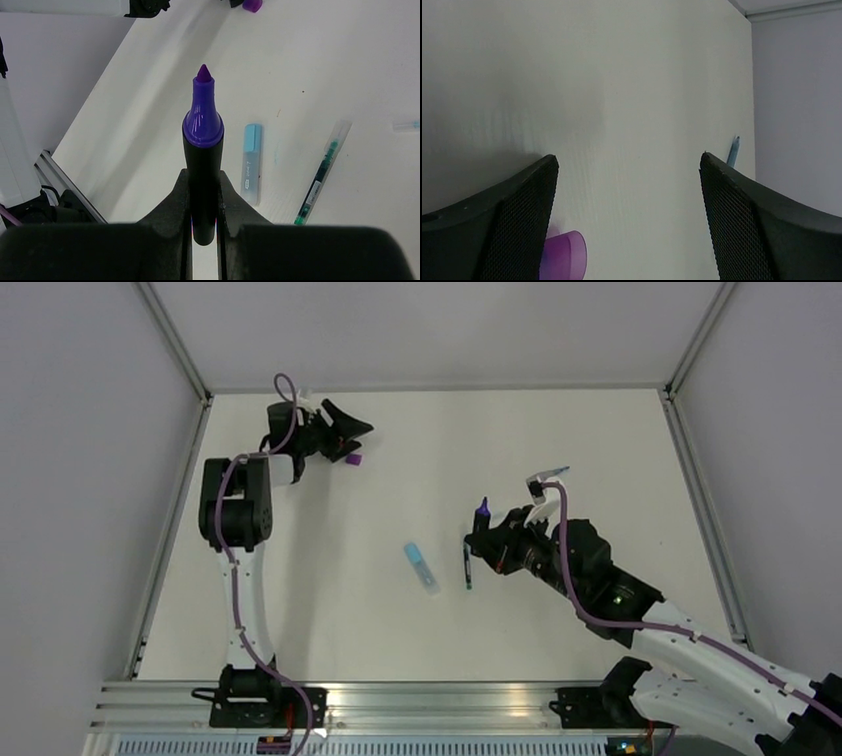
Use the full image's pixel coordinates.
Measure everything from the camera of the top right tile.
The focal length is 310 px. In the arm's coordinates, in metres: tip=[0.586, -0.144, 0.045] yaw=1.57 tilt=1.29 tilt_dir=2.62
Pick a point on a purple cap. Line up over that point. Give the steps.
Purple cap: at (561, 264)
Where the gripper would land: (572, 160)
Error right in the image ≈ -0.020 m
Error up in the image ≈ -0.046 m
Image right, in the arm's axes = (cos(yaw), sin(yaw)) = (cos(1.57), sin(1.57)) = (0.001, 1.000)
Image up, in the arm's axes = (-sin(yaw), cos(yaw)) = (-1.000, 0.001)
Move = error right × image right + error up × image up = -0.020 × (0.001, 1.000) + (-0.046) × (-1.000, 0.001) = (0.046, -0.020) m
Goal = tip + move = (0.586, -0.144) + (0.046, -0.020) = (0.632, -0.164) m
Distance to move = √(0.046² + (-0.020)²) = 0.050 m
Lined up before moving (within 0.02 m)? 0.050 ≥ 0.02, so no
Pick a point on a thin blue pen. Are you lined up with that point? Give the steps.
Thin blue pen: at (733, 151)
Where the gripper would land: (572, 160)
Error right in the image ≈ 0.417 m
Error up in the image ≈ 0.010 m
Image right, in the arm's axes = (cos(yaw), sin(yaw)) = (cos(1.57), sin(1.57)) = (0.001, 1.000)
Image up, in the arm's axes = (-sin(yaw), cos(yaw)) = (-1.000, 0.001)
Move = error right × image right + error up × image up = 0.417 × (0.001, 1.000) + 0.010 × (-1.000, 0.001) = (-0.010, 0.417) m
Goal = tip + move = (0.586, -0.144) + (-0.010, 0.417) = (0.576, 0.273) m
Distance to move = √((-0.010)² + 0.417²) = 0.417 m
Lined up (within 0.02 m)? 0.417 ≥ 0.02, so no
